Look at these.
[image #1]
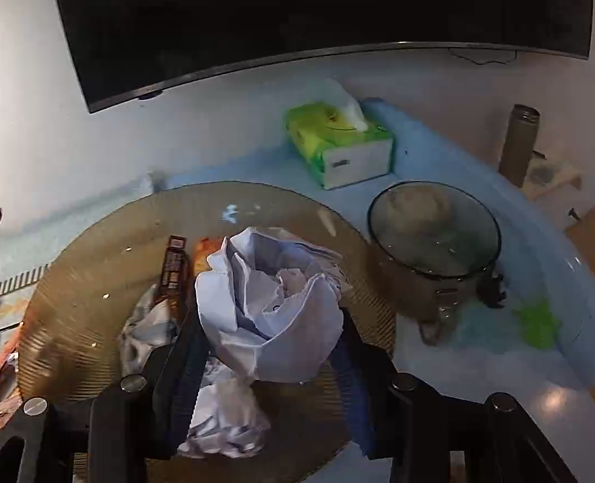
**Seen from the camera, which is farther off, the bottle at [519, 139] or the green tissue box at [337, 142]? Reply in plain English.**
That's the bottle.

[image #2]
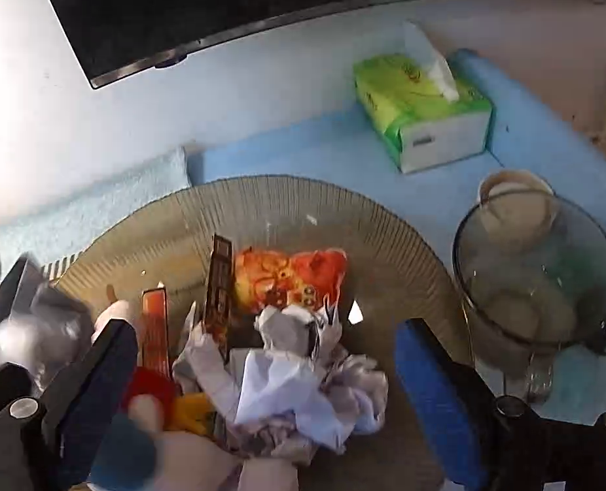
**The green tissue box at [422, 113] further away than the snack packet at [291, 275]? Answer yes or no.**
Yes

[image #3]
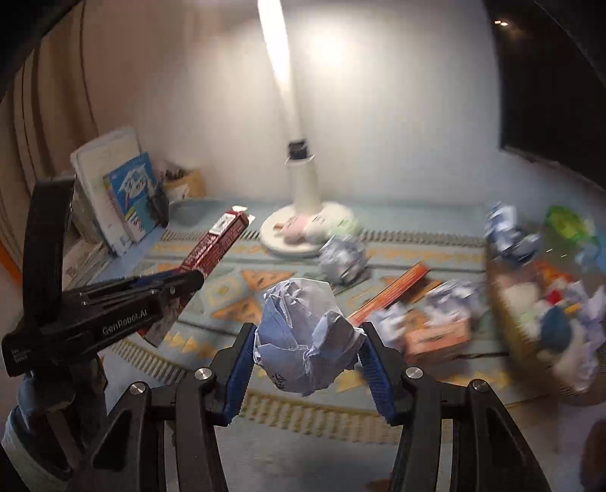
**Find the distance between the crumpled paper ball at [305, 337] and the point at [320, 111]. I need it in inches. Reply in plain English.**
Roughly 16.5 inches in a straight line.

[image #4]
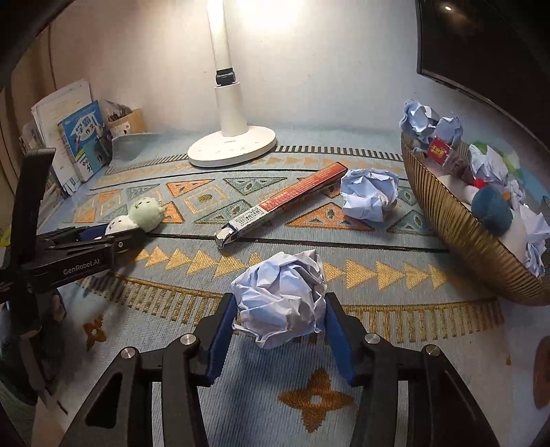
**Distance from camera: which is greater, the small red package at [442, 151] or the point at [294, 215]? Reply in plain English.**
The point at [294, 215] is more distant.

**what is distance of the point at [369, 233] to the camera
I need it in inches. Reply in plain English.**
7.4 inches or so.

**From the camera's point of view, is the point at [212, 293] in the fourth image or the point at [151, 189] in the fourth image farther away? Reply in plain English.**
The point at [151, 189] in the fourth image is further.

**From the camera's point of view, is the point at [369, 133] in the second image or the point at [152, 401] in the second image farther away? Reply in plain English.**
The point at [369, 133] in the second image.

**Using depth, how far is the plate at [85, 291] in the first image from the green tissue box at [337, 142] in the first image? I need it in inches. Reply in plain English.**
Around 12.2 inches.

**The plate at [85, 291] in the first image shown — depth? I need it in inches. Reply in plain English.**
Roughly 10.2 inches.

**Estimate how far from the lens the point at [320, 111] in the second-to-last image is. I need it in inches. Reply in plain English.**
It's about 14.4 inches away.

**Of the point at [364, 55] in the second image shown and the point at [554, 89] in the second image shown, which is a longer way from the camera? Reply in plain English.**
The more distant is the point at [554, 89] in the second image shown.

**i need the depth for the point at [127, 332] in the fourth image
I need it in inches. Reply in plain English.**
Estimated at 5.3 inches.

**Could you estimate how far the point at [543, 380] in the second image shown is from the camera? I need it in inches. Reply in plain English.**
Looks like 7.0 inches.

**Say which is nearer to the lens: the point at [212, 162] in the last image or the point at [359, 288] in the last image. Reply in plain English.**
The point at [359, 288] in the last image is closer to the camera.

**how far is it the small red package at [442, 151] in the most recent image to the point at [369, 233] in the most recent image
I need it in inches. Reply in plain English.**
It comes to 4.1 inches.

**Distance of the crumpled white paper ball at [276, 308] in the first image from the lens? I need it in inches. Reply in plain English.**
4.2 inches or so.

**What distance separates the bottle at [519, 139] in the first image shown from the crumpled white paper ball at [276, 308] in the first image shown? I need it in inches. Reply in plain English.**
Around 28.0 inches.

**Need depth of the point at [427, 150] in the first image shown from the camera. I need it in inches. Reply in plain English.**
The camera is 14.1 inches from the point at [427, 150] in the first image shown.

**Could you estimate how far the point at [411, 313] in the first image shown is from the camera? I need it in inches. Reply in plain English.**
About 10.2 inches.

